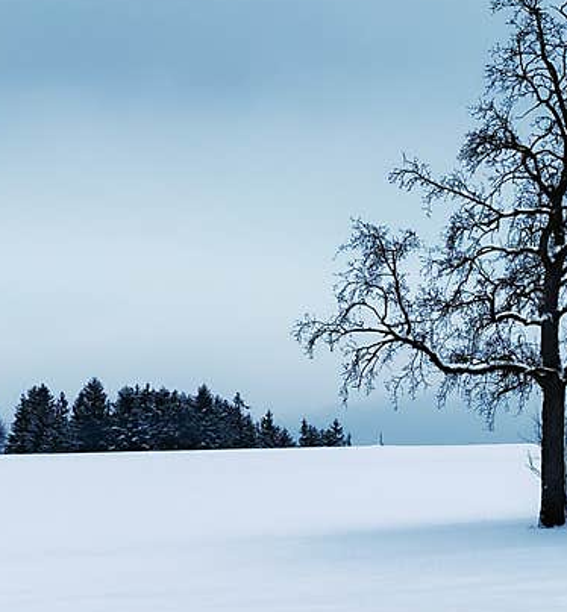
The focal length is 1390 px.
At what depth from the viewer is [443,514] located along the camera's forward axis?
1465 inches

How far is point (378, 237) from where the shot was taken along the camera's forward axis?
2944 cm

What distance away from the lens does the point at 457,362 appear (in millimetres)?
30067

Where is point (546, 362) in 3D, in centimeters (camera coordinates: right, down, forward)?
(569, 124, 3032)

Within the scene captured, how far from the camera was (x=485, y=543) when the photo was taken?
2792 cm

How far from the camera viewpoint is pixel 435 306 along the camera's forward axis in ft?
96.7

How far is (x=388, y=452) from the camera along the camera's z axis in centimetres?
6945

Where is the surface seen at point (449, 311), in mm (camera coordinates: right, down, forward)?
(3500, 117, 29464)

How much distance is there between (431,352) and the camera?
29810 millimetres

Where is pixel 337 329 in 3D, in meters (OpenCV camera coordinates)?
(1.15, 0.51, 29.80)

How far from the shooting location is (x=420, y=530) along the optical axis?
3154 cm

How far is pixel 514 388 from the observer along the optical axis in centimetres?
3023
